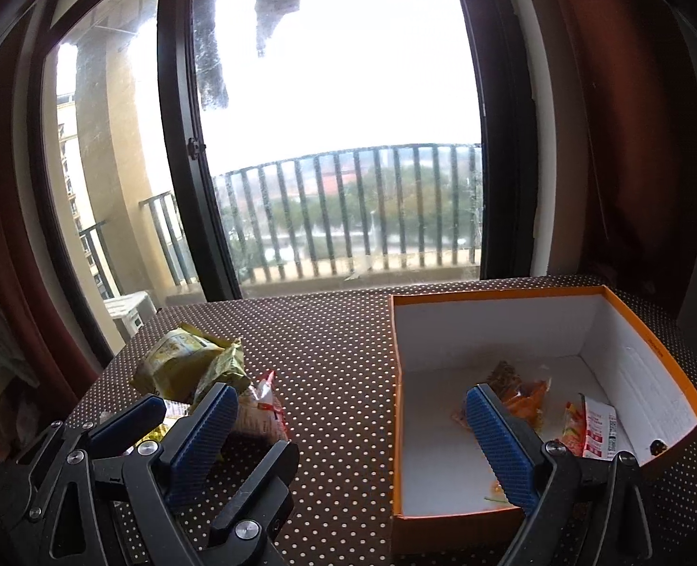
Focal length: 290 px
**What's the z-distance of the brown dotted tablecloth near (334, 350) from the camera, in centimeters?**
Roughly 41.0 cm.

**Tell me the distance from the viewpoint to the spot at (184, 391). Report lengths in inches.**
Estimated at 12.1 in.

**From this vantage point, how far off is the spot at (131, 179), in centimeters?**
Estimated at 181.7 cm.

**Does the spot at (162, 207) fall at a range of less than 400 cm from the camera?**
Yes.

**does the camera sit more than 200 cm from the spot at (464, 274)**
No.

